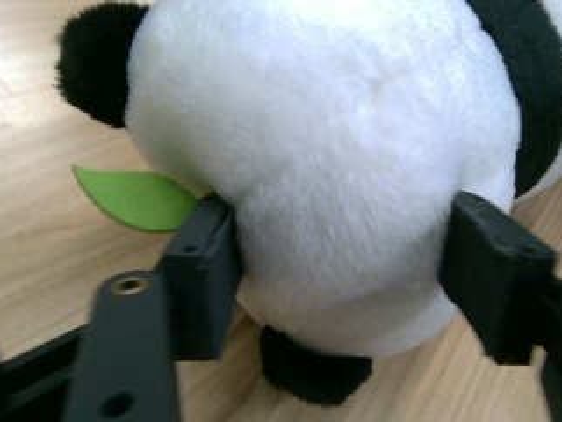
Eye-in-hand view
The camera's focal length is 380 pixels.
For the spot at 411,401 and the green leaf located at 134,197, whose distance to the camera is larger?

spot at 411,401

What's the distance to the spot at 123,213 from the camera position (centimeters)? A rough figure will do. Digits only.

10

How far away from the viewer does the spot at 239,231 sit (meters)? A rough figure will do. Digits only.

0.09

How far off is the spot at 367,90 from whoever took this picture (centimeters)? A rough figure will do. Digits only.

8

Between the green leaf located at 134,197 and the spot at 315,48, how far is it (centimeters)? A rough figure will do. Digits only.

6

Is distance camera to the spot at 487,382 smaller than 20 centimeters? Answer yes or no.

yes

